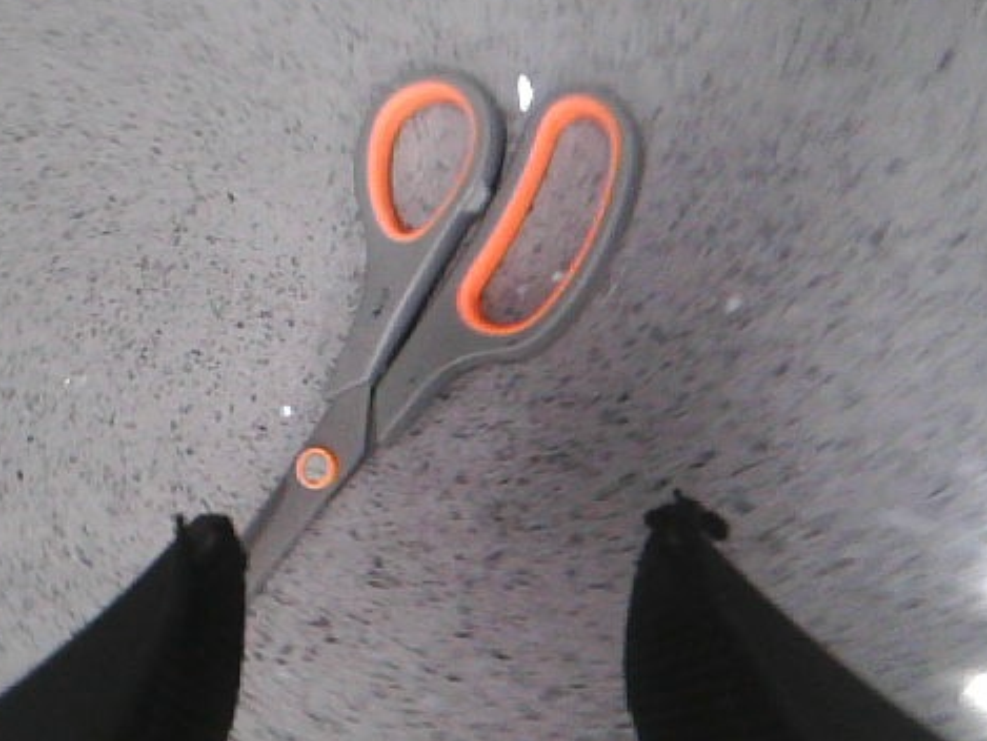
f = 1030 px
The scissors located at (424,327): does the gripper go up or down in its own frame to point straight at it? down
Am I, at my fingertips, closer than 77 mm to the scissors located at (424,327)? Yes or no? no
